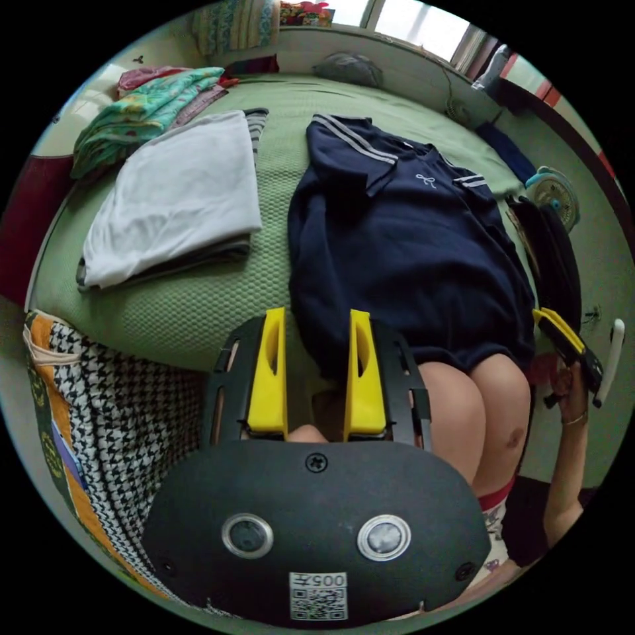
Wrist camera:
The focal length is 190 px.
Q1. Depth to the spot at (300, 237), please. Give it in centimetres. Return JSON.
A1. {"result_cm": 19}

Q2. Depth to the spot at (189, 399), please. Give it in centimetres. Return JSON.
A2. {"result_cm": 46}

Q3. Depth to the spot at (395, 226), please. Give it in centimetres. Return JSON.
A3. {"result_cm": 23}

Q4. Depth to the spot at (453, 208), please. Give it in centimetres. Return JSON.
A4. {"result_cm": 25}

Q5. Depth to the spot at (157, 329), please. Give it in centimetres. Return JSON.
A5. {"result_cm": 18}

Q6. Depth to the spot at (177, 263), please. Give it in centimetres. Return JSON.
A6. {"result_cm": 17}

